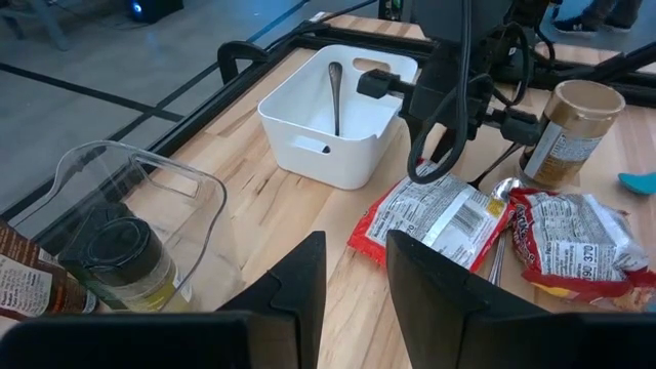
Output the position of the packet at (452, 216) minus the position of the fingertips, along camera axes x right, y down, z forward, in inches. (3.9, 0.3, 7.5)
